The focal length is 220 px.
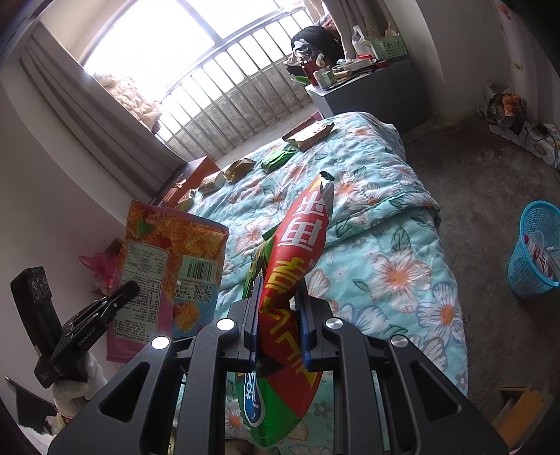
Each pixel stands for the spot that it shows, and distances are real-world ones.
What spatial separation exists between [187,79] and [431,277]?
2.477 metres

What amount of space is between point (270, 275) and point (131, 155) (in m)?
1.620

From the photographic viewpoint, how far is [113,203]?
1.128 metres

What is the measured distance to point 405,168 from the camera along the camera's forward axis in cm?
26.6

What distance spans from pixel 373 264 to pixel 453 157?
3.191 ft

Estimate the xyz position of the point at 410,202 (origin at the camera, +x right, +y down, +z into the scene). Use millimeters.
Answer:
(158, -34, 219)

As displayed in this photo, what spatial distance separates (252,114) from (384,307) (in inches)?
94.32

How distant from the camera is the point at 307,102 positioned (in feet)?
6.714

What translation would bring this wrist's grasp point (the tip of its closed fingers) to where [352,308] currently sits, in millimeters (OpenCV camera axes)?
(75, 42, 71)

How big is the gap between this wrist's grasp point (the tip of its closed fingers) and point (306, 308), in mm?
40

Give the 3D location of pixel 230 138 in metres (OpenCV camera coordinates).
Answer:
(-0.544, -1.073, 2.302)

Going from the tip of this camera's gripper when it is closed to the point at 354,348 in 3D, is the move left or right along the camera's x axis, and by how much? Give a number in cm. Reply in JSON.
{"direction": "right", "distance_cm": 2.6}

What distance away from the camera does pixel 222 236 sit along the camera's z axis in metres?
0.289

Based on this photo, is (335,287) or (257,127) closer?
(335,287)

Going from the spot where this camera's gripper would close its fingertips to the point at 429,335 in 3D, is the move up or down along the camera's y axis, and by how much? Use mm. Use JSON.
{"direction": "down", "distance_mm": 56}

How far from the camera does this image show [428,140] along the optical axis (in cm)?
87.0

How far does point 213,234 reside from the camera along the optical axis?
0.281 meters

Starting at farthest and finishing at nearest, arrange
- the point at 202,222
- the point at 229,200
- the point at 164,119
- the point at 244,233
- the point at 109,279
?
1. the point at 164,119
2. the point at 109,279
3. the point at 229,200
4. the point at 244,233
5. the point at 202,222

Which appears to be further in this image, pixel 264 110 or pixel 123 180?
pixel 264 110

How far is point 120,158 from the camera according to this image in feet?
3.804

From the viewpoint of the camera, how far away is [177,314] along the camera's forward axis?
9.03 inches

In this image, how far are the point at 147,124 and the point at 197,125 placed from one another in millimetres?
681

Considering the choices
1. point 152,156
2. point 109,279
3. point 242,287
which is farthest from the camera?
point 152,156

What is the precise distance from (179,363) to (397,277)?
8.00 inches

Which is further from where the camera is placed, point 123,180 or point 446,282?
point 123,180

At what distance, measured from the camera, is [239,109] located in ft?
6.726

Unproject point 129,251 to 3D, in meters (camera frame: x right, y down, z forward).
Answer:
(-0.173, 0.023, 0.208)
